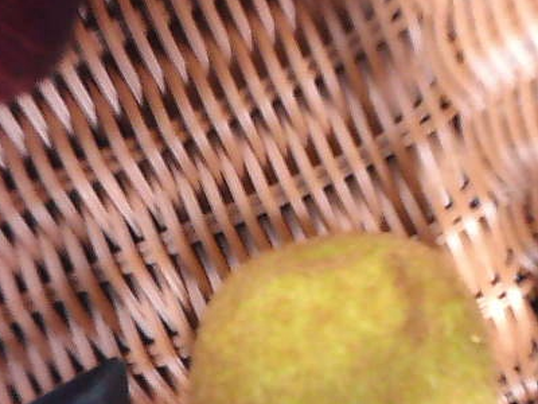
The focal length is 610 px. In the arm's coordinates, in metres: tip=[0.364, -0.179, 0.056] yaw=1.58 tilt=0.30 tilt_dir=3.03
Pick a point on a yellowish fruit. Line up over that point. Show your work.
Yellowish fruit: pixel (343, 401)
Spot straight below the gripper: (360, 371)
Offset right in the picture ~ -0.003 m
Offset up in the picture ~ 0.003 m
Picture right, in the arm's axes = (cos(yaw), sin(yaw)) = (cos(1.58), sin(1.58)) = (-0.009, 1.000)
Picture up, in the arm's axes = (-sin(yaw), cos(yaw)) = (-1.000, -0.009)
Move = offset right * picture right + offset up * picture up = -0.003 * (-0.009, 1.000) + 0.003 * (-1.000, -0.009) = (-0.003, -0.003) m
Goal = tip + move = (0.364, -0.179) + (-0.003, -0.003) = (0.361, -0.182) m
Length of the move = sqrt((-0.003)**2 + (-0.003)**2) = 0.004 m
Lined up to begin with (within 0.02 m)? 0.004 < 0.02, so yes
